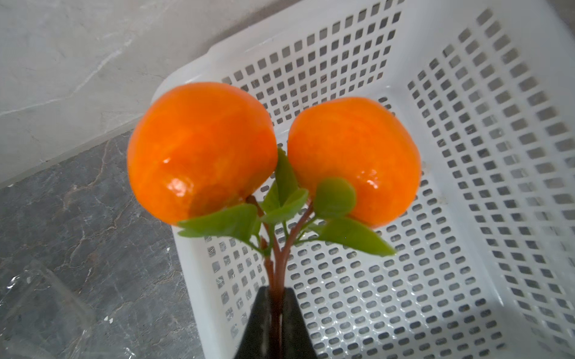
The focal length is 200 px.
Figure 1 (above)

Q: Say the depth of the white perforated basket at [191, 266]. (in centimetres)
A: About 12.8 cm
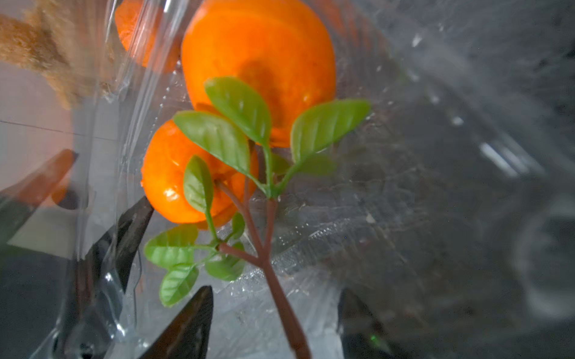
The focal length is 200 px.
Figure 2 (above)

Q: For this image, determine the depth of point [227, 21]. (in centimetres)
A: About 8.2 cm
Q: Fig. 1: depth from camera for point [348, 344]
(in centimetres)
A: About 20.9 cm
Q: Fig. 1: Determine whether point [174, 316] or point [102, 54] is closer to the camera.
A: Point [102, 54]
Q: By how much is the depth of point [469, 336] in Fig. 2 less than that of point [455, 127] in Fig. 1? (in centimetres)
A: 11.6 cm
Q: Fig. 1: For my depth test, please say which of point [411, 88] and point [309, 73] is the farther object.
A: Point [411, 88]
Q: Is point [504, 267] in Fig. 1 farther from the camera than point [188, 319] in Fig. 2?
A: Yes
